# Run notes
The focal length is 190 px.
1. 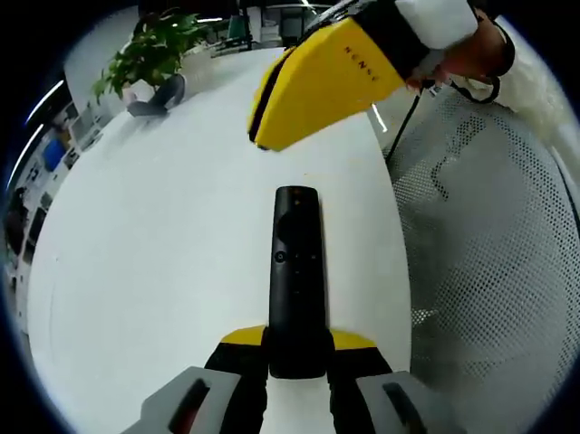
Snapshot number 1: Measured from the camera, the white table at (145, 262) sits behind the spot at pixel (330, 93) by 10.5cm.
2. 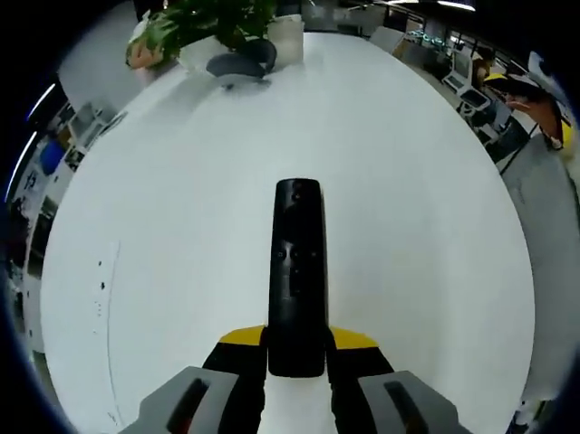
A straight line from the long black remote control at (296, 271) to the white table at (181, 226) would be 12.9cm long.
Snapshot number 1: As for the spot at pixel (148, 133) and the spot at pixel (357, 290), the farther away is the spot at pixel (148, 133).
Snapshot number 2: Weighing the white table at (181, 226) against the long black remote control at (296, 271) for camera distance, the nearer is the long black remote control.
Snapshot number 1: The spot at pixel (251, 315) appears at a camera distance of 13.1cm.
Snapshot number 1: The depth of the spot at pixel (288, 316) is 11.0cm.
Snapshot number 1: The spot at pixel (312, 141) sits 22.1cm from the camera.
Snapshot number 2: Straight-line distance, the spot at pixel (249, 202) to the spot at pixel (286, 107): 17.0cm.
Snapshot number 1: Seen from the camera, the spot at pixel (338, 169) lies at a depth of 19.6cm.
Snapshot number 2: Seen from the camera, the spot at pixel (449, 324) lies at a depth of 12.0cm.
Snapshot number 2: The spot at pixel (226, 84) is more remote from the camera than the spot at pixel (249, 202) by 8.7cm.
